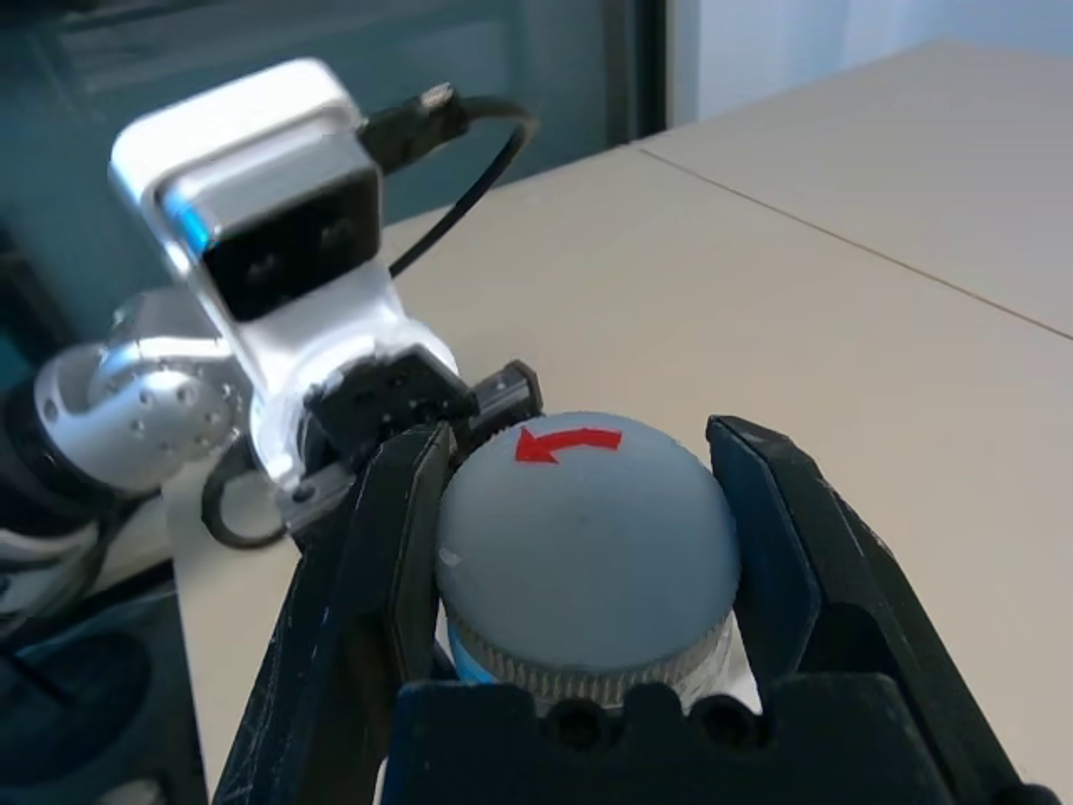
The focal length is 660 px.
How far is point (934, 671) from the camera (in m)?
0.070
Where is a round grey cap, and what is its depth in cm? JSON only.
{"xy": [585, 535], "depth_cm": 10.3}
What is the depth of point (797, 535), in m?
0.091
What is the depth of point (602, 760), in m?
0.057
